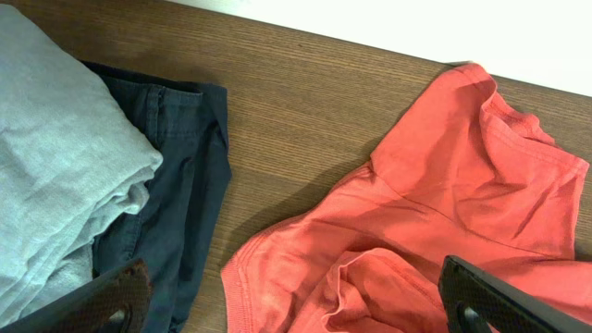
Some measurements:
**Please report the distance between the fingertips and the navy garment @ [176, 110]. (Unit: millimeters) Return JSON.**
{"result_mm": 189}

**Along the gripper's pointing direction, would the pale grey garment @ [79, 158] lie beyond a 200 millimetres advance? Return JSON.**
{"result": false}

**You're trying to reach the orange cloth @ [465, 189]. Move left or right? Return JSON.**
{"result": "right"}

